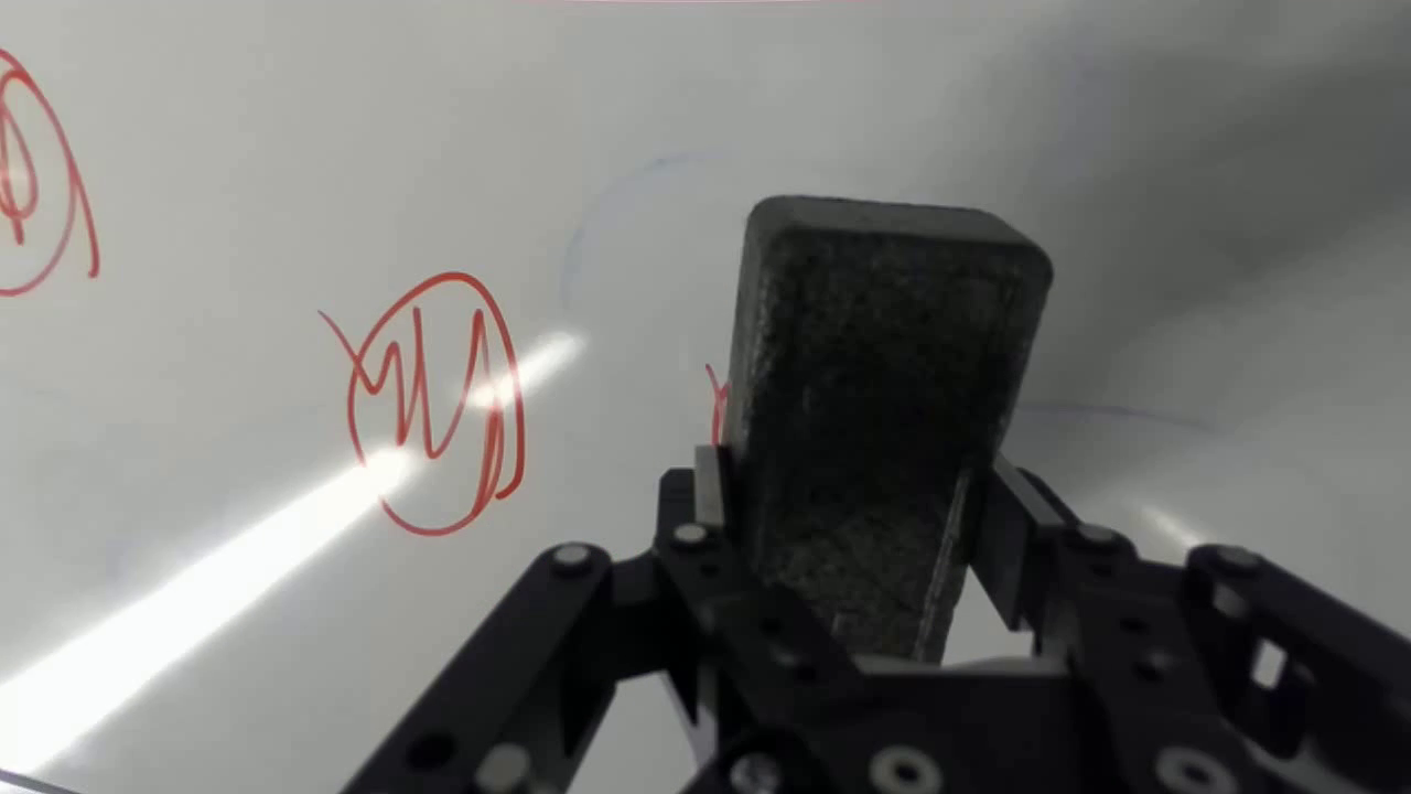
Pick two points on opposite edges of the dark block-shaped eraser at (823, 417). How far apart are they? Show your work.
Real size ≈ 5.2 cm
Opposite edges: (728, 403), (999, 444)
Size in pixels = √((999 - 728)² + (444 - 403)²) = 274 px
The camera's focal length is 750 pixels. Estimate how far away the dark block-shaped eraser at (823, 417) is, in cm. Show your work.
Distance from the camera = focal length · real size / size in pixels = 750 · 5.2 / 274 = 14.2 cm
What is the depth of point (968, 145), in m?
0.212
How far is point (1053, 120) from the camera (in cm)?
20.8
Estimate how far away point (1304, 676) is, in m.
0.102
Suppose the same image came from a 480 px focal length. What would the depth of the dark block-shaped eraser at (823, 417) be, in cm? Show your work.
Distance from the camera = focal length · real size / size in pixels = 480 · 5.2 / 274 = 9.1 cm
